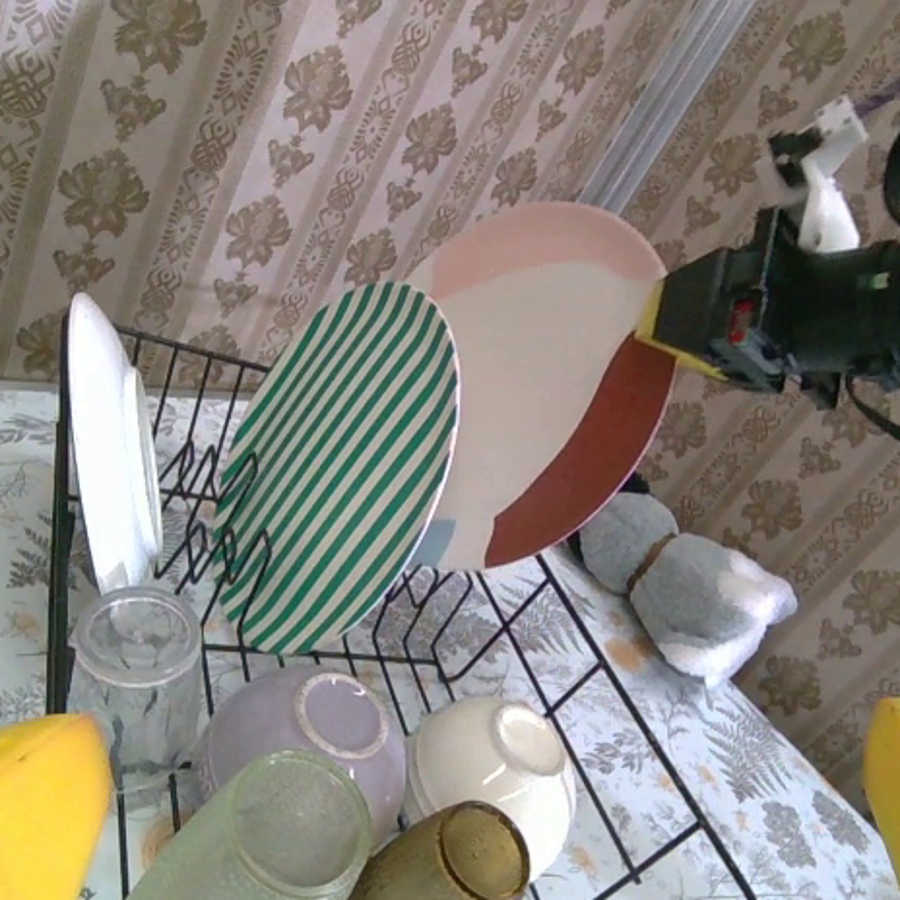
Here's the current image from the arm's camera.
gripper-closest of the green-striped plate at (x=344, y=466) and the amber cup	amber cup
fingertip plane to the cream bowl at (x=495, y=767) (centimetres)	23.6
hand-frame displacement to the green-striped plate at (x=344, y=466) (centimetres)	7.9 to the left; 13.2 down; 35.1 forward
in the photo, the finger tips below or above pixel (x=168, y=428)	below
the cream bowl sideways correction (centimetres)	1.4 to the right
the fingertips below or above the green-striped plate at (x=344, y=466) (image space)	below
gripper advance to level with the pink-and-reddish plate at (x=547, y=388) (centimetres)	37.3
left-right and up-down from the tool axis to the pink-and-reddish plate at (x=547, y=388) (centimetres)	4.7 to the right; 8.9 down
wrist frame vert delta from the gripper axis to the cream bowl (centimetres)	26.3 down
